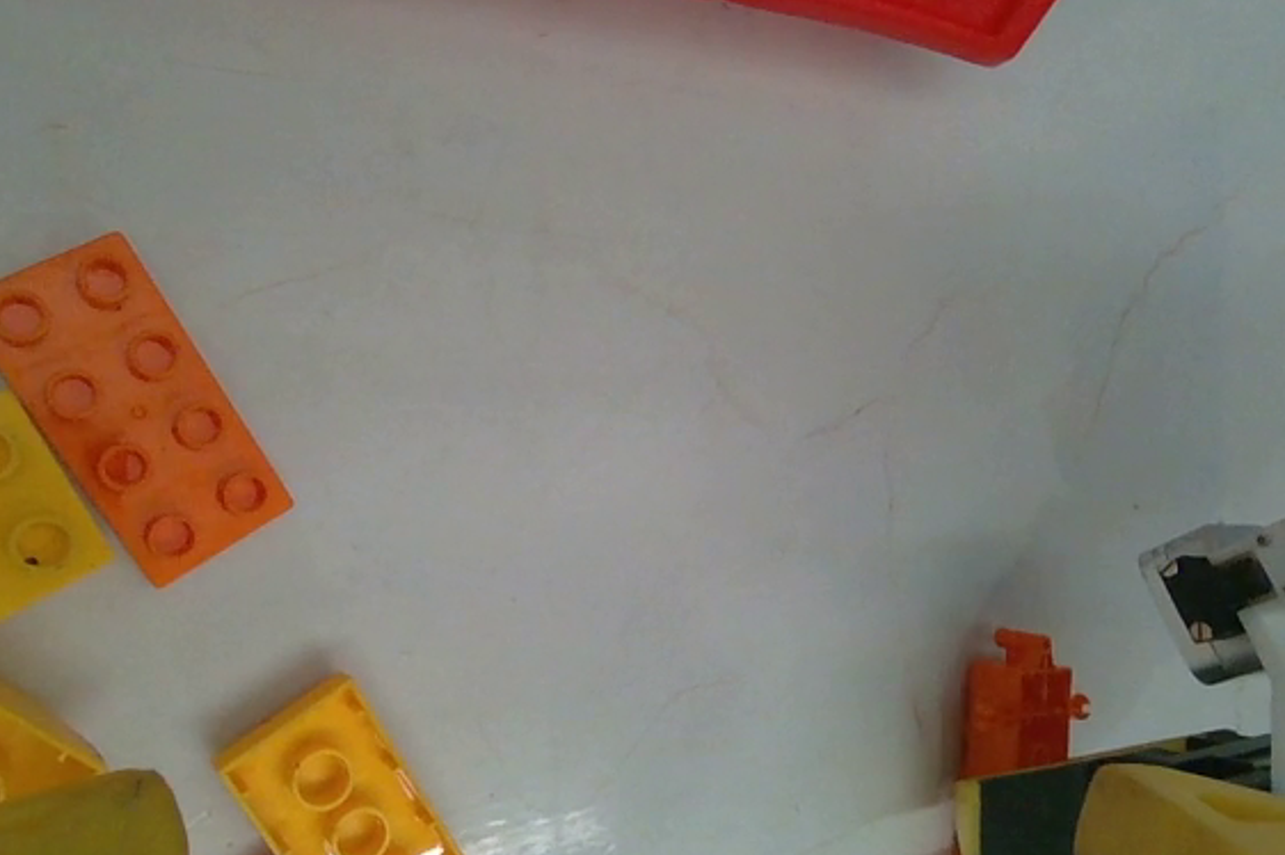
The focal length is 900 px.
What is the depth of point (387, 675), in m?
0.21
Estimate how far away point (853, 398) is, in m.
0.29
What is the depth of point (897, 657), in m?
0.30
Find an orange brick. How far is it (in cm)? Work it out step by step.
Position in the image: (81, 332)
Edge pixels: (36, 267), (218, 552)
Span in the image = √((218 − 36)² + (552 − 267)²) = 338 px
Physical span ≈ 6.3 cm
Distance from the camera = focal length × physical span ÷ span in the image = 900 × 6.3 ÷ 338 = 16.8 cm
